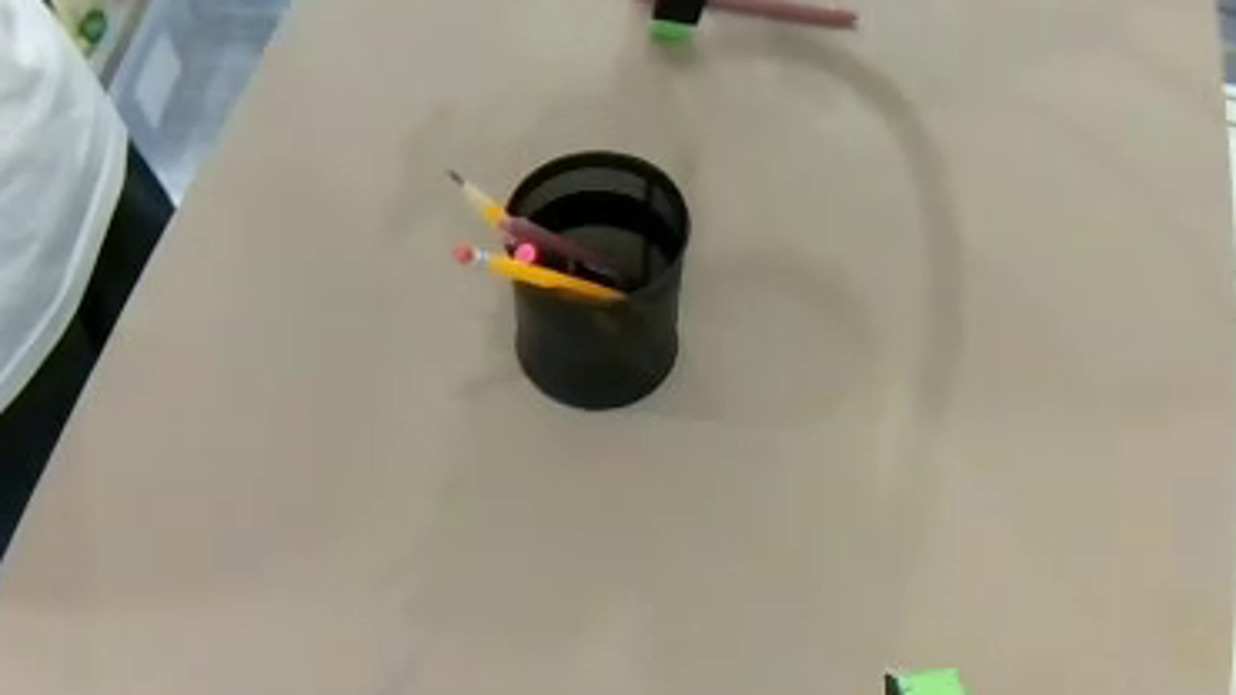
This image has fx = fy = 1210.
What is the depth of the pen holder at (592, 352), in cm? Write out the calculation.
True size ~ 12.2 cm
Opposite edges: (599, 155), (599, 409)
Apparent size = 409 - 155 = 254 px
Depth = focal length * true size / apparent size = 1210 * 12.2 / 254 = 58.1 cm
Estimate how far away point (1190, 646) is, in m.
0.522
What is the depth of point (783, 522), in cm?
56.5
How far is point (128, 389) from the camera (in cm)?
61.3
